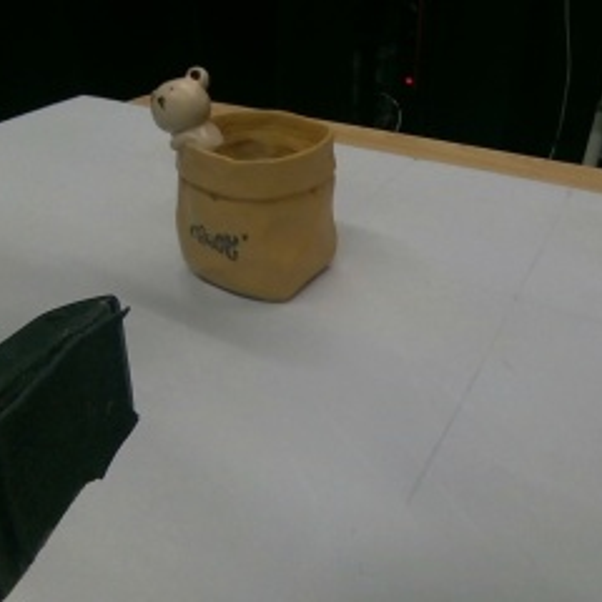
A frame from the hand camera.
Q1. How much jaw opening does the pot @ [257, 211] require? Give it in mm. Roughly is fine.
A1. 78

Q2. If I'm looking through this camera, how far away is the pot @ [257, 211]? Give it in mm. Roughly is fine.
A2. 249

